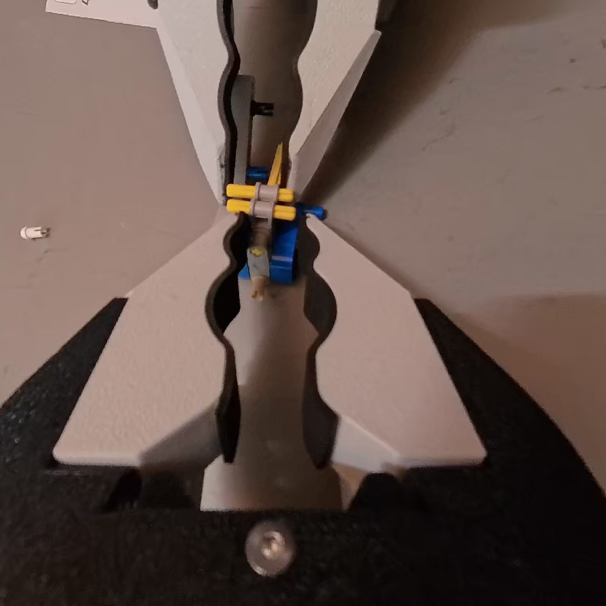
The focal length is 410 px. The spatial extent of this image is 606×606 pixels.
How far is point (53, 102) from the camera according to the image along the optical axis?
0.199m

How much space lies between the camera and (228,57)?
4.66 inches

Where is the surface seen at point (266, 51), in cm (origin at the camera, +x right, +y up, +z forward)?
(-1.8, 12.0, 18.3)

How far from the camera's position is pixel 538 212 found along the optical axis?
0.148 meters

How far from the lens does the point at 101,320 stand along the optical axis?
8.7 centimetres

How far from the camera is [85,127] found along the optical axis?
0.627 feet

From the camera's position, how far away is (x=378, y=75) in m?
0.170

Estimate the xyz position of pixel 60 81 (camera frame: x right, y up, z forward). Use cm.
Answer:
(-13.0, 11.9, 20.1)

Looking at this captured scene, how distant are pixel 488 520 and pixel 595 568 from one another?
12 millimetres

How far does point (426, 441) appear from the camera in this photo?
7.0cm

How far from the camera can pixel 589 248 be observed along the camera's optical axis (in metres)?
0.143

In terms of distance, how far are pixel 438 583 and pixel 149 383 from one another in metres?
0.053

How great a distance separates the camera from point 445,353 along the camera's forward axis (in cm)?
8.6

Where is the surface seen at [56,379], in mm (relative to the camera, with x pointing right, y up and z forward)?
(-46, -14, 75)
